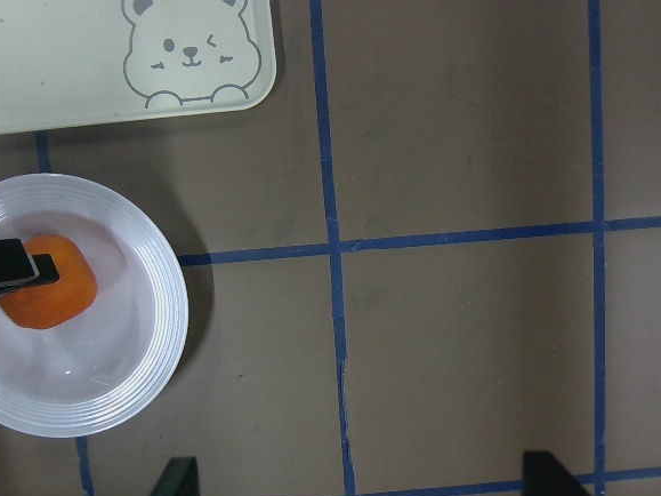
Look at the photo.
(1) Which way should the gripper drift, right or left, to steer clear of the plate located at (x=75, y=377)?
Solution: Right
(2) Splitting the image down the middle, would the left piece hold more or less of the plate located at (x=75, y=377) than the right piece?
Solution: More
